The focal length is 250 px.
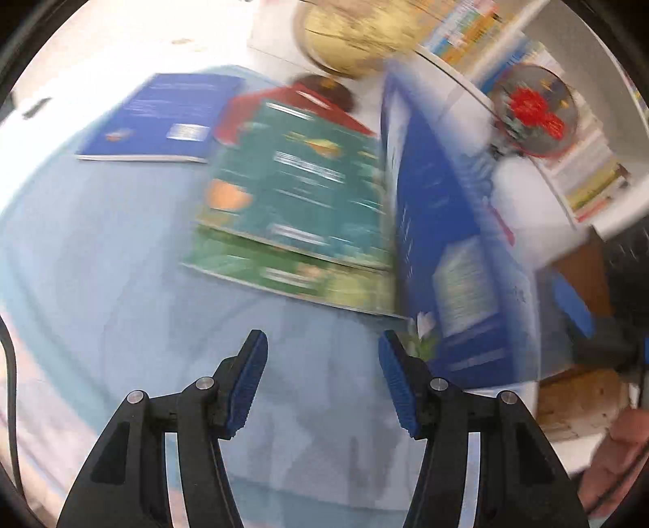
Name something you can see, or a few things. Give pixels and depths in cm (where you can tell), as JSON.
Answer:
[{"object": "light blue mat", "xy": [101, 264]}, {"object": "yellow globe", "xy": [348, 36]}, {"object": "thin blue book", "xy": [454, 252]}, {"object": "round red-flower ornament", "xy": [535, 109]}, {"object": "teal-green book", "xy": [300, 190], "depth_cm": 23.0}]

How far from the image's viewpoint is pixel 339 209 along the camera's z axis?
238 mm

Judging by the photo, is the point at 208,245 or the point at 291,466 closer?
the point at 291,466

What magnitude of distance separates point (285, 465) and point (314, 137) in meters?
0.332

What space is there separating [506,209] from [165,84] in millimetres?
745

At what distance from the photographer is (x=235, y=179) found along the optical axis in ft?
0.683

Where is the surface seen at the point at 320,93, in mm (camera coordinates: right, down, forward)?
(-3, -309, 353)

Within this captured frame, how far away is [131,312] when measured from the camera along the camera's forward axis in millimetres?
139

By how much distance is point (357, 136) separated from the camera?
312 mm

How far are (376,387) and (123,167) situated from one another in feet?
1.035

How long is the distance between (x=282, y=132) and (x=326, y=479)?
34.3 centimetres

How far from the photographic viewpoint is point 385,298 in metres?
0.218

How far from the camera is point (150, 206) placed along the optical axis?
0.569 ft

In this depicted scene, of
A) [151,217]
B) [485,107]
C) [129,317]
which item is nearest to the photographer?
[129,317]

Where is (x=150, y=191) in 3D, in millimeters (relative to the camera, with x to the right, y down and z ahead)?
(-155, -72, 178)

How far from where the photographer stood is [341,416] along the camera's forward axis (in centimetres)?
16.9

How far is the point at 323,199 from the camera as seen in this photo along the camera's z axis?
237mm

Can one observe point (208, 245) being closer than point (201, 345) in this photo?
No
